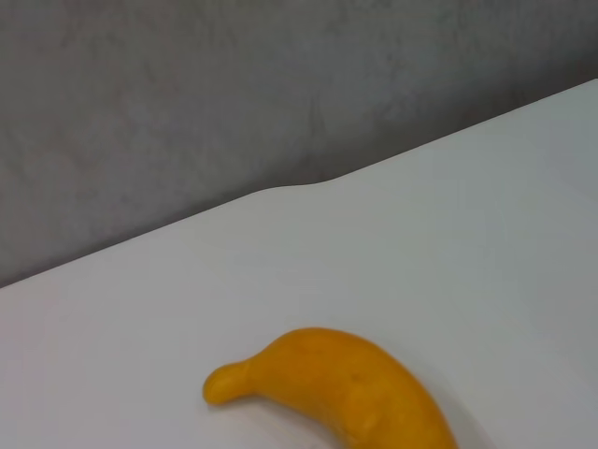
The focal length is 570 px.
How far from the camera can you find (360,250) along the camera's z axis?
0.373m

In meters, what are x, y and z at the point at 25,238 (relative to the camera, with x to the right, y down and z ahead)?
(-0.185, 0.008, 0.399)

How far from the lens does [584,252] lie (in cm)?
33.9

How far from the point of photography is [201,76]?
37.4 centimetres

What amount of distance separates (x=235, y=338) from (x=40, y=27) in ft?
0.706

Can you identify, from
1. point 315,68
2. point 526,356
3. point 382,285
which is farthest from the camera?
point 315,68

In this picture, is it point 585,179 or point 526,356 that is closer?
point 526,356

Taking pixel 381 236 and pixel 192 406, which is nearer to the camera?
pixel 192 406

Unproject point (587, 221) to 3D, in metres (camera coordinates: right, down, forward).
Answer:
(0.182, -0.004, 0.355)

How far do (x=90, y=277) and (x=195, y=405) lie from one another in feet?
0.467

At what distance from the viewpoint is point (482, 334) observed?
1.020 ft

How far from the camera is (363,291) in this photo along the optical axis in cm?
34.7

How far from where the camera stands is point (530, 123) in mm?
438

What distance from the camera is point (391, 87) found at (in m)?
0.416

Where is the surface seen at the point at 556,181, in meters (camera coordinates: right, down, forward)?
(0.177, -0.030, 0.387)

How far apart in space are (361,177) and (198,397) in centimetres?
20.0

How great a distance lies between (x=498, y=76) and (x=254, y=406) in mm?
308

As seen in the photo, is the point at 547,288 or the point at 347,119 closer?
the point at 547,288

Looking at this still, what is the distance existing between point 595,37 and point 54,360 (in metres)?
0.456

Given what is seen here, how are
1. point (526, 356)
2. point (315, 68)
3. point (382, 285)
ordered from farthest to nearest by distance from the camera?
point (315, 68) → point (382, 285) → point (526, 356)

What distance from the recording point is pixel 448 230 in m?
0.373

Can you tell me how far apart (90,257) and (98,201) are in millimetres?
45

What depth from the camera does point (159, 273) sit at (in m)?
0.391
